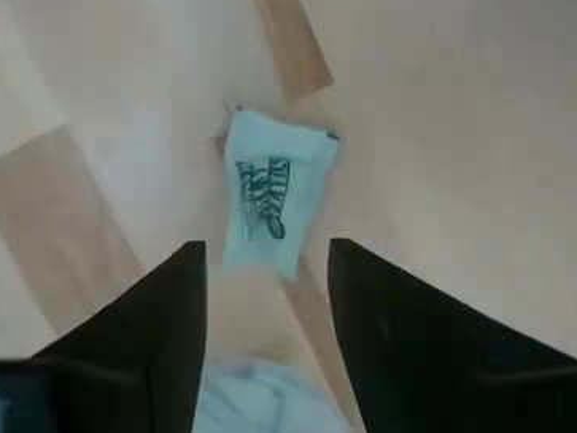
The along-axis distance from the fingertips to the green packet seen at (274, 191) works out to 2.2 inches.
